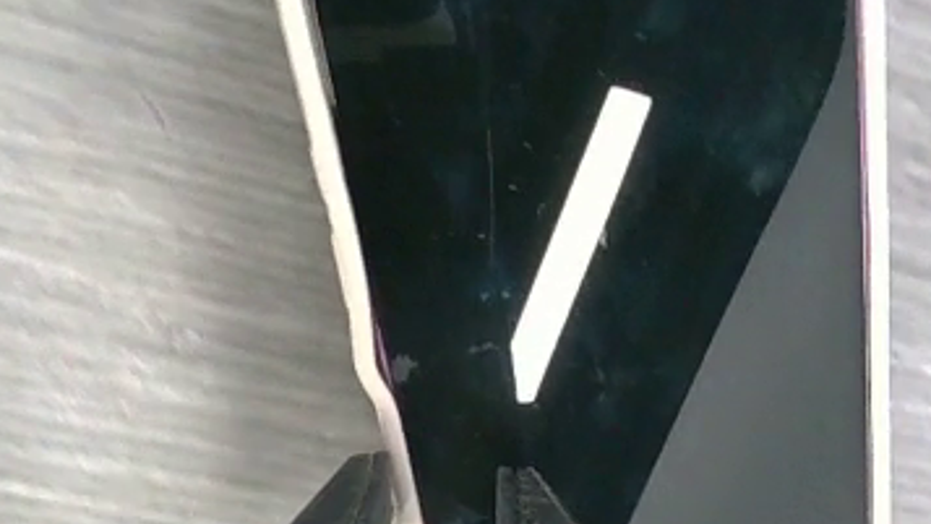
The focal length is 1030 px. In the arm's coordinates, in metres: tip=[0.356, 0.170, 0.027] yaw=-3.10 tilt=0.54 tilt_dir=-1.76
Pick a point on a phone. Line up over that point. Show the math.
Phone: at (585, 32)
Where the gripper would land: (432, 469)
Offset right in the image ~ 0.021 m
Offset up in the image ~ 0.064 m
Image right, in the arm's axes = (cos(yaw), sin(yaw)) = (cos(-3.10), sin(-3.10)) = (-0.999, -0.042)
Image up, in the arm's axes = (-sin(yaw), cos(yaw)) = (0.042, -0.999)
Move = offset right * image right + offset up * image up = 0.021 * (-0.999, -0.042) + 0.064 * (0.042, -0.999) = (-0.018, -0.065) m
Goal = tip + move = (0.356, 0.170) + (-0.018, -0.065) = (0.338, 0.105) m
Length of the move = sqrt((-0.018)**2 + (-0.065)**2) = 0.067 m
Lined up before the move (within 0.02 m)? 0.067 >= 0.02, so no
